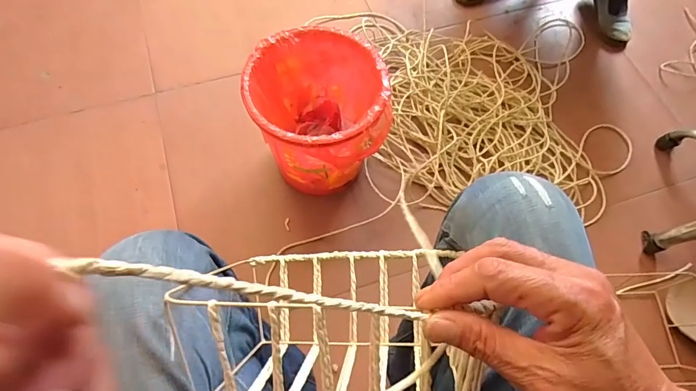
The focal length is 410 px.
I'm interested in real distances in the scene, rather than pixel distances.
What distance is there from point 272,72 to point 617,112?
2.602 ft

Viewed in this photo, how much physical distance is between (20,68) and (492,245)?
120.0 centimetres

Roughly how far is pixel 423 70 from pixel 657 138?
0.556 meters

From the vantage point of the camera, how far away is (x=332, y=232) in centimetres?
84.4

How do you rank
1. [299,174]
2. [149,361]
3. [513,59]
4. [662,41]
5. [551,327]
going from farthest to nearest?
[662,41]
[513,59]
[299,174]
[149,361]
[551,327]

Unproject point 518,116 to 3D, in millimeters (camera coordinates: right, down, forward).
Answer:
(387, -179, 918)

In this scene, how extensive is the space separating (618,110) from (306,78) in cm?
72.8

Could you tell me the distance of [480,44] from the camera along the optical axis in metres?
1.024

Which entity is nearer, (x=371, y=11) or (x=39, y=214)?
(x=39, y=214)

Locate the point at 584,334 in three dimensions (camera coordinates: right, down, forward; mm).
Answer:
(123, 72, 211)

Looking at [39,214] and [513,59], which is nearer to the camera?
[39,214]

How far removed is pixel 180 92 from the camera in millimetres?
983

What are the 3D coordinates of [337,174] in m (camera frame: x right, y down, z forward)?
(-0.020, -0.042, 0.809)

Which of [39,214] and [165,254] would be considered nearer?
[165,254]

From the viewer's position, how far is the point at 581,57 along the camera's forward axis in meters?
1.011

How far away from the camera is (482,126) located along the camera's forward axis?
90.5 centimetres

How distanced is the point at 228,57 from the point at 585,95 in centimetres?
88.1

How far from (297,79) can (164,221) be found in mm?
399

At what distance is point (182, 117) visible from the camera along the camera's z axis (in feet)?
3.146

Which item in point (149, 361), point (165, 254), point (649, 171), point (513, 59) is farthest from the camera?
point (513, 59)

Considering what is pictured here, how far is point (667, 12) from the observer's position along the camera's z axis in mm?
1143

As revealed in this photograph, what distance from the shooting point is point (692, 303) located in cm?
76.5

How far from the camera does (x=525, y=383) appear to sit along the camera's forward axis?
22.1 cm
